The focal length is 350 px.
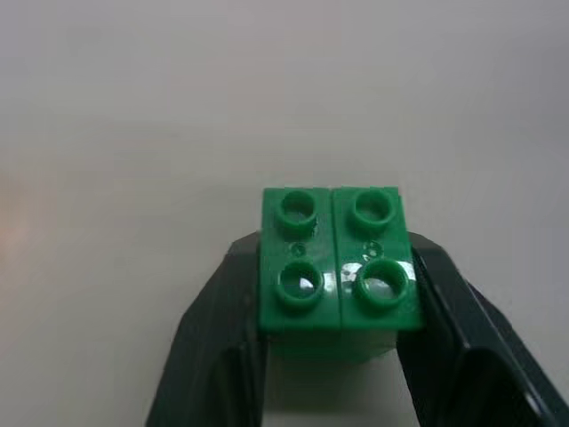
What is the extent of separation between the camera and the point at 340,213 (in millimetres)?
79

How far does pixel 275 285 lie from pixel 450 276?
0.035 m

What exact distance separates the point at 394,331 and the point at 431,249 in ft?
0.071

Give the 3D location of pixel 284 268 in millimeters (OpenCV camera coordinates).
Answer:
(0, 11, 71)

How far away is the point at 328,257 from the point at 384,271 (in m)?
0.012

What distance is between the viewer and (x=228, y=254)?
0.079 metres

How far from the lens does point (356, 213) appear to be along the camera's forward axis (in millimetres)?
75

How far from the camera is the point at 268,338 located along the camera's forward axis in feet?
0.246

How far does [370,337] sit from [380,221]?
2.4 centimetres

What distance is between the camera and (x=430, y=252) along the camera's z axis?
0.077 metres

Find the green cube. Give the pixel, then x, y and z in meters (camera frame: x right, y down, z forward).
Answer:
(337, 267), at (0.011, 0.011, 0.074)

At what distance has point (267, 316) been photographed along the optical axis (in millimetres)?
69

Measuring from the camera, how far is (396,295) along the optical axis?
0.230 feet

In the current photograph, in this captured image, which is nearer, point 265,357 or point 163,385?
point 163,385

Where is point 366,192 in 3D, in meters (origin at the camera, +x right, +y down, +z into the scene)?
(0.019, -0.005, 0.080)

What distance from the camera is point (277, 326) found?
2.70 inches
